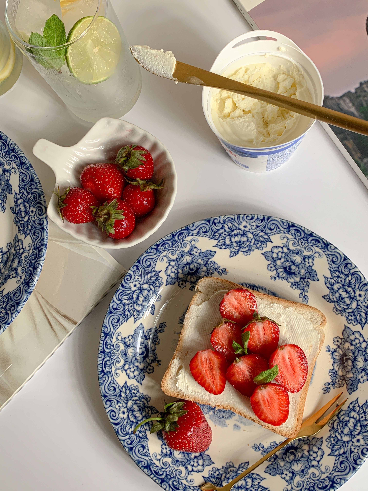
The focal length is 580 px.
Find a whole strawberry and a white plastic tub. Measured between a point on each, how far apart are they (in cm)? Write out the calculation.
Whole strawberry: at (183, 426), depth ≈ 46.3 cm
White plastic tub: at (276, 60), depth ≈ 46.9 cm
Difference across the image ≈ 30.4 cm
Depth difference = 46.9 − 46.3 = 0.6 cm
Distance = √(difference across the image² + depth difference²) = √(30.4² + 0.6²) = 30.4 cm
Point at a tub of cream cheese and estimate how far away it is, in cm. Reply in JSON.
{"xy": [255, 117], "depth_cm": 46.6}
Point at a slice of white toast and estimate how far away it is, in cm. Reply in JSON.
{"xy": [199, 339], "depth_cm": 48.7}
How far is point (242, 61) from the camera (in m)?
0.47
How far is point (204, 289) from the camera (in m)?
0.49
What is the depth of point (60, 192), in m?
0.47
